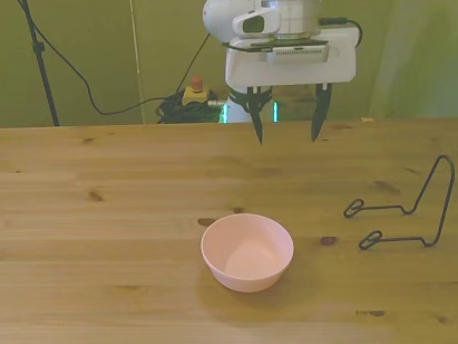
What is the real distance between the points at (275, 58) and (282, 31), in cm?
4.9
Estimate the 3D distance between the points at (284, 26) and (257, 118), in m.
0.152
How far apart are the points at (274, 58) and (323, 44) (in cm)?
7.4
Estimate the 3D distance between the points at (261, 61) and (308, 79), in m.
0.077
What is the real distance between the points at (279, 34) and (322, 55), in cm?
8.1
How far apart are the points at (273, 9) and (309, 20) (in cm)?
5.2
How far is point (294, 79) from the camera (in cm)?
67.6
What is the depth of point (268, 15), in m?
0.627
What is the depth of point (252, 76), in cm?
67.7
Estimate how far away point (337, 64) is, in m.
0.664
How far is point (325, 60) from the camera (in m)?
0.663
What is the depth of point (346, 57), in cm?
66.0
